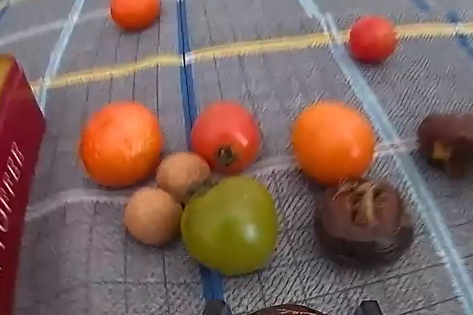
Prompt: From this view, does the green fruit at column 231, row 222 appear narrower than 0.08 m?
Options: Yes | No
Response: Yes

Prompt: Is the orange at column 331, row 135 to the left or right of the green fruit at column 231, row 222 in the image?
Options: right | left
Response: right

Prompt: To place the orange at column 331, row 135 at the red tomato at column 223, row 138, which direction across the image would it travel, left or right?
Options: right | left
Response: left

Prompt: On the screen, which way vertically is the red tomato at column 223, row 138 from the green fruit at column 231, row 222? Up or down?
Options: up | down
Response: up

